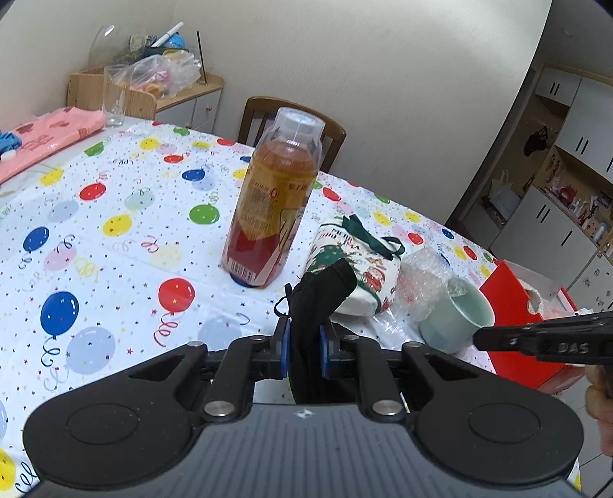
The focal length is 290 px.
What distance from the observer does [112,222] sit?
31.4cm

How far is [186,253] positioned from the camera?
32.6cm

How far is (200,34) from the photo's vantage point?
3.037 feet

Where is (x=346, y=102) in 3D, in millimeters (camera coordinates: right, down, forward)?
(186, -672, 1126)

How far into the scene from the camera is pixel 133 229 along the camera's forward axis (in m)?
0.322

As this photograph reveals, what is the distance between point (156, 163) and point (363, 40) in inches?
40.37

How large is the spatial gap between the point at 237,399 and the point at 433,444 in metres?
0.046

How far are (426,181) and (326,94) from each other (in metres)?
0.650

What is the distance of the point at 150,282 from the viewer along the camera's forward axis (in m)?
0.276

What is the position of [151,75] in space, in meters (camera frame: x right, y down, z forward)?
(-0.445, -0.527, 0.629)

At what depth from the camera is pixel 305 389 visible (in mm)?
124

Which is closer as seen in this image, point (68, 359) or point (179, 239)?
point (68, 359)

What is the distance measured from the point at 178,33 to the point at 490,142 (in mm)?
1589

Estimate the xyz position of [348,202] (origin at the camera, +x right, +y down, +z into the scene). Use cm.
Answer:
(9.3, -11.0, 58.4)

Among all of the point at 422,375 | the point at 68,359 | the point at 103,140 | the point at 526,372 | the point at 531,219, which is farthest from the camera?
the point at 531,219

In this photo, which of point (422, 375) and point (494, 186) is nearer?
point (422, 375)

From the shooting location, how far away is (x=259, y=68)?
104.5 centimetres

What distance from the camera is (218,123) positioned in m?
1.205

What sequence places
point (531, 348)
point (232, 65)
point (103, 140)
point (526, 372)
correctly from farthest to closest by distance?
point (232, 65) > point (103, 140) > point (526, 372) > point (531, 348)

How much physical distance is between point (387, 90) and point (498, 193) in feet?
7.630

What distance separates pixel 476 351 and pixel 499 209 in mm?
2895

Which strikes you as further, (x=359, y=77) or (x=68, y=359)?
(x=359, y=77)

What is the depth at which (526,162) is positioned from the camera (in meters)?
2.329
